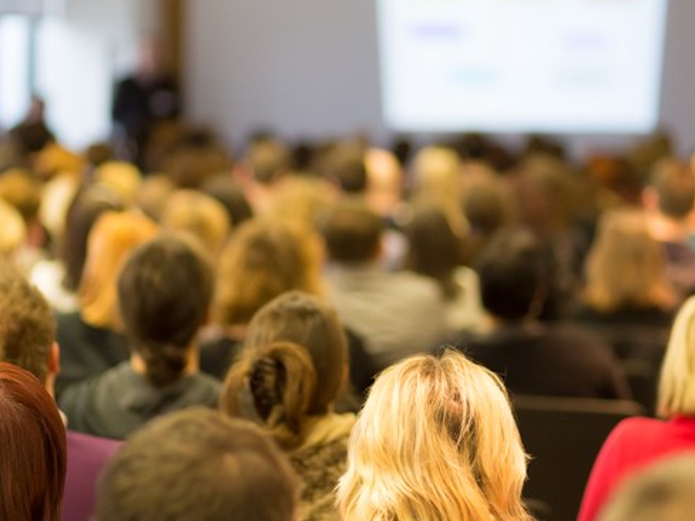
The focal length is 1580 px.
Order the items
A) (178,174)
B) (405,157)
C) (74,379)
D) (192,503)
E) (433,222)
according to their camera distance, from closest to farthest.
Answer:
(192,503), (74,379), (433,222), (178,174), (405,157)

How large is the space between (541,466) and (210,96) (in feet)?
42.1

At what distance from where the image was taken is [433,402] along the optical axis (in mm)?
2638

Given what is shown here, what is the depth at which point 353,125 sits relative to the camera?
16.8 m

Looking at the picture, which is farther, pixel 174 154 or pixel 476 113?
pixel 476 113

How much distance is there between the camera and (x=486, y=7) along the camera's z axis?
1608 centimetres

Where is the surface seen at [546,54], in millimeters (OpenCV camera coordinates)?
(2014, -2087, 16050)

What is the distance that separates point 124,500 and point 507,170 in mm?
10212

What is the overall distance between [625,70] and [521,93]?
1062 mm

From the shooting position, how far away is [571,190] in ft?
30.8

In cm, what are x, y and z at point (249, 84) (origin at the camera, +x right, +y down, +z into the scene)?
(-105, -189, 1698)

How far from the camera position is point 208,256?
15.7ft

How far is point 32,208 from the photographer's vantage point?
732 centimetres

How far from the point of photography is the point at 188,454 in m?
1.79

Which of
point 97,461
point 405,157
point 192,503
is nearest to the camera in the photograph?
point 192,503

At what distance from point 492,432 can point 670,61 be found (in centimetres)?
1388

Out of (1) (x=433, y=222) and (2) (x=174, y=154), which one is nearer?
(1) (x=433, y=222)

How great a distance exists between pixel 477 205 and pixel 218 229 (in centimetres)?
171

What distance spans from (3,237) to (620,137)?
1075cm

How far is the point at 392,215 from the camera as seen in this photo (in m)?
10.3

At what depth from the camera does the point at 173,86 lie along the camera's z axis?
628 inches

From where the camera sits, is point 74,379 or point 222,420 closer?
point 222,420

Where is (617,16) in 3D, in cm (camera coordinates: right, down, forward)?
(269, -244, 1580)
